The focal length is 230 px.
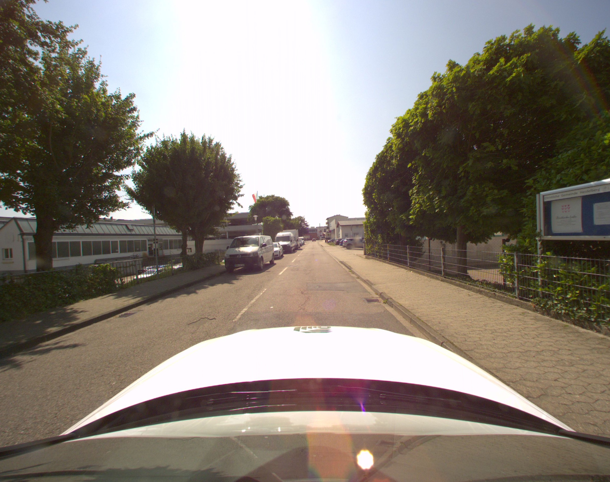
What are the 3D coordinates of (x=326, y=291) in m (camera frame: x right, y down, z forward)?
(0.51, 1.50, 6.71)

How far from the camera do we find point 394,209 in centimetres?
1026

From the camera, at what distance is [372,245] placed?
49.5 ft

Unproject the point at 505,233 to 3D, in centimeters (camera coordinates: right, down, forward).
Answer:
(485, -15, 565)

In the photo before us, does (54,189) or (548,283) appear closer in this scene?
(548,283)

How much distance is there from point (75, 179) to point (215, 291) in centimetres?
537

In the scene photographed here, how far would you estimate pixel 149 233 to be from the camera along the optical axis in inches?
1628

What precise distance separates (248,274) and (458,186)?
8986mm

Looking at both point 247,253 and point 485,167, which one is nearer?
point 485,167

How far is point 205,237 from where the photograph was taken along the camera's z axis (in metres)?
16.6

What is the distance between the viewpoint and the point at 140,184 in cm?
1106

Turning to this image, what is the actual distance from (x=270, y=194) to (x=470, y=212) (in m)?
49.1

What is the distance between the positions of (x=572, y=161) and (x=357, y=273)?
22.1ft

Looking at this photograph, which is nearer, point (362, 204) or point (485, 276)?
point (485, 276)

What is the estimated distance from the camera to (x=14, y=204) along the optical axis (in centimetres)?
609

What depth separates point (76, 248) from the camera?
29581 mm

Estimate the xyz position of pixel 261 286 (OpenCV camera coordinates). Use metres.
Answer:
(-1.60, 1.55, 7.63)

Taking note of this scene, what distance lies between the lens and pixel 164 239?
43967mm

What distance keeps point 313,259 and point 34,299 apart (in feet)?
48.3

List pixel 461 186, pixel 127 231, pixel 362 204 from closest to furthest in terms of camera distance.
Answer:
1. pixel 461 186
2. pixel 362 204
3. pixel 127 231

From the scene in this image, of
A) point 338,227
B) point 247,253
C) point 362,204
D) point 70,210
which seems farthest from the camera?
point 338,227

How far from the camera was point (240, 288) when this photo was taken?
7608mm

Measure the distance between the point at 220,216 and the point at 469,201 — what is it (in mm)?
13184
